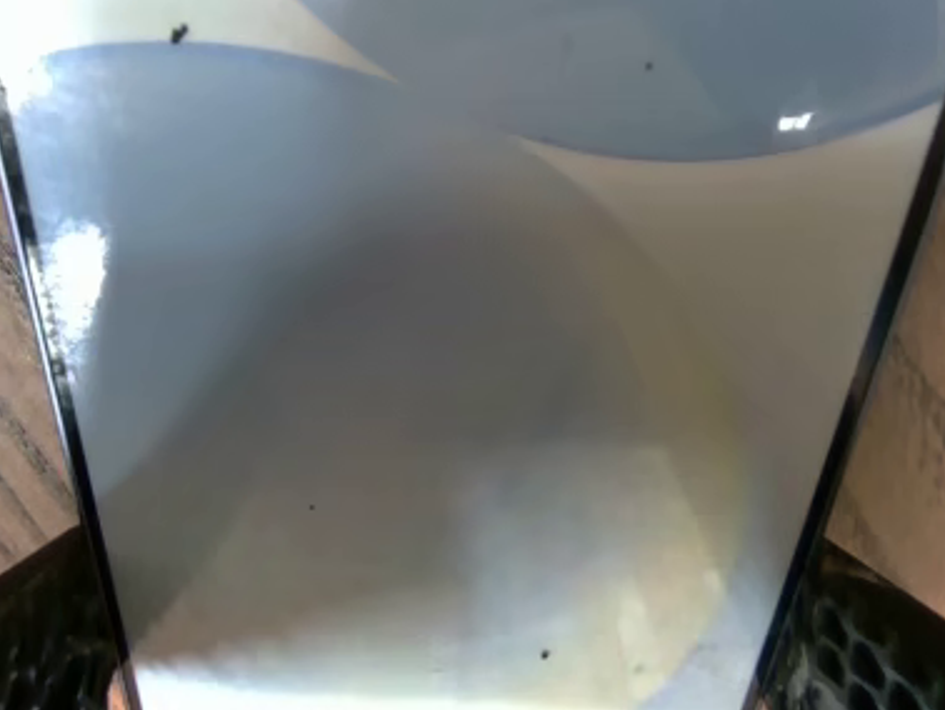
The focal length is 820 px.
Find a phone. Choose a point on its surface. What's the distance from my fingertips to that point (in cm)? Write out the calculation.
Where the fingertips would meet: pixel (451, 574), depth ≈ 9.5 cm
Phone: pixel (476, 111), depth ≈ 6.4 cm
Forward = object depth - fingertip depth = 6.4 - 9.5 = -3.1 cm
Right of the fingertips ≈ 0.2 cm
Down from the fingertips ≈ -4.8 cm
Total distance = sqrt(forward^2 + right^2 + down^2) = sqrt((-3.1)^2 + 0.2^2 + (-4.8)^2) = 5.7 cm
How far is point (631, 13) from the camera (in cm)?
6.1
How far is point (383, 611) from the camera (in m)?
0.088
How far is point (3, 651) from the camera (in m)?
0.070
